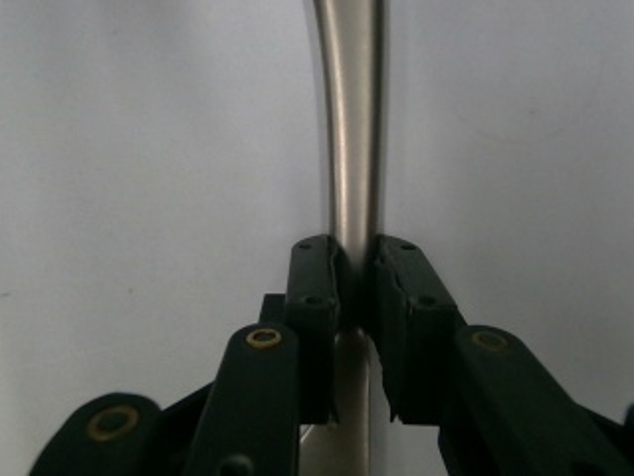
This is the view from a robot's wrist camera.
Measured from the camera, the steel shaft located at (x=351, y=119) is 3 in away.
Measured from the camera, the surface at (x=129, y=100) is 4 in away.
Measured from the camera, the surface at (x=193, y=125) is 4 in away.
Measured from the camera, the surface at (x=76, y=342) is 4 in away.
Measured from the camera, the surface at (x=203, y=344) is 4 in away.
Measured from the camera, the surface at (x=484, y=238) is 4 in away.
The distance from the camera to the surface at (x=460, y=181) is 4 in.
